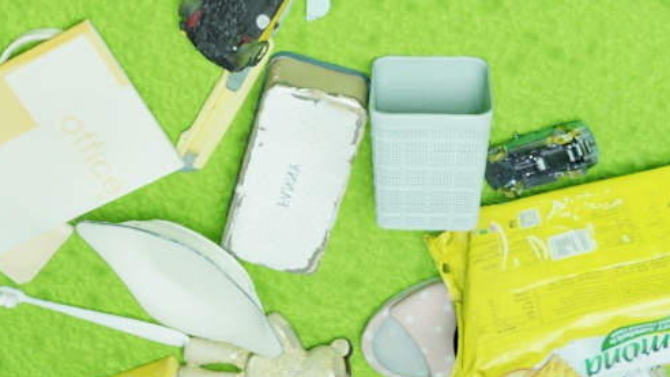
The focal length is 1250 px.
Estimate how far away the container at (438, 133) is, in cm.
95.8
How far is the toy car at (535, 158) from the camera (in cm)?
98.2
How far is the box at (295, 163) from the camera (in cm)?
99.0
